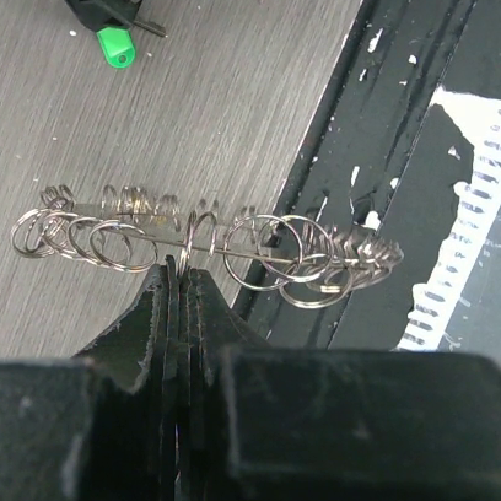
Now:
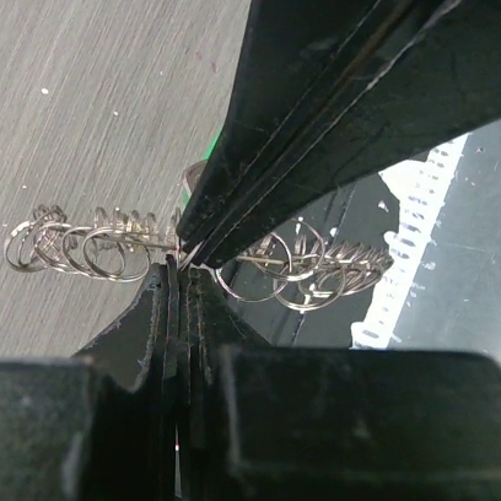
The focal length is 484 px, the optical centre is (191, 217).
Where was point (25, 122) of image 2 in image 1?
[53, 68]
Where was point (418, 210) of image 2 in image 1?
[495, 157]
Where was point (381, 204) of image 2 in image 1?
[451, 151]
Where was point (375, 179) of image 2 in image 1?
[445, 122]
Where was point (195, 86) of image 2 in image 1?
[238, 20]
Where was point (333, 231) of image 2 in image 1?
[394, 182]
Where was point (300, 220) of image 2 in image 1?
[354, 172]
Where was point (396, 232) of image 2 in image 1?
[468, 183]
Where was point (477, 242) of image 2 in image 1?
out of view
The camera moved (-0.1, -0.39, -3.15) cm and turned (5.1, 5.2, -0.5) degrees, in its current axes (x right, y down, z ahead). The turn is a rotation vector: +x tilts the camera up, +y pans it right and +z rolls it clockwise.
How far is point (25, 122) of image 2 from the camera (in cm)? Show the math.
Same point in image 1: (53, 68)
Lens distortion: small
With the camera's turn undone = (53, 68) rotated by (-5.1, -5.2, 0.5) degrees = (9, 109)
Shift in x = 9 - 25 = -16 px
Pixels from centre = 9 - 191 = -182 px
Depth = (focal length * move right - pixels from centre * move ahead) / shift = (484 * (-0.1) - (-182) * (-3.15)) / (-16) = (-48.4 - 573.3) / (-16) = -621.7 / (-16) = 38.9 cm
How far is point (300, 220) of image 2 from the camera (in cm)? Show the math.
Same point in image 1: (354, 172)
Lens distortion: small
With the camera's turn undone = (354, 172) rotated by (-5.1, -5.2, 0.5) degrees = (306, 217)
Shift in x = 306 - 300 = 6 px, too small to triangulate
Depth ≈ 37.0 cm
